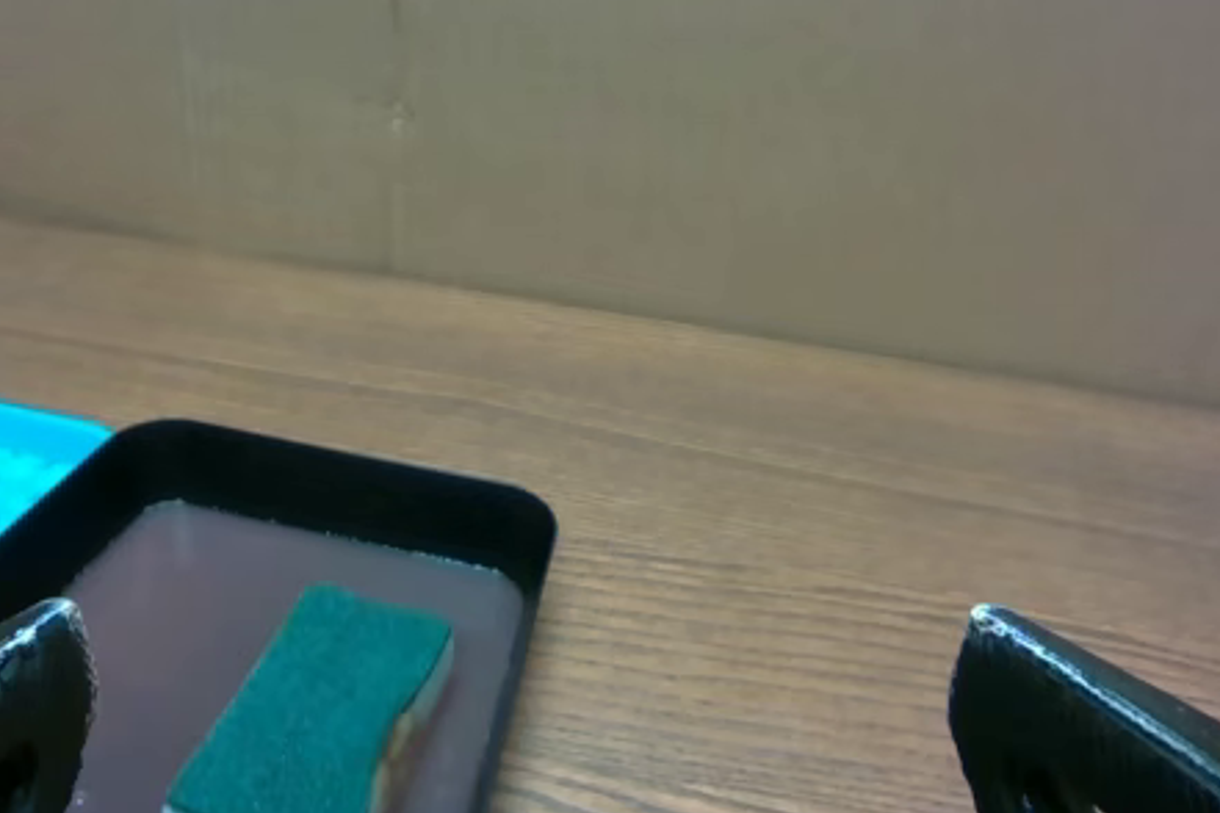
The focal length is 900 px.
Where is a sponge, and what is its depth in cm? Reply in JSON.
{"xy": [294, 759], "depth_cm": 25.2}
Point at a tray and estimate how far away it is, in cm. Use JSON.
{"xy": [203, 518], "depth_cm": 38.3}
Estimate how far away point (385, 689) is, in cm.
27.8
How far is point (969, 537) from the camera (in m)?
0.43
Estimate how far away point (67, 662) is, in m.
0.09
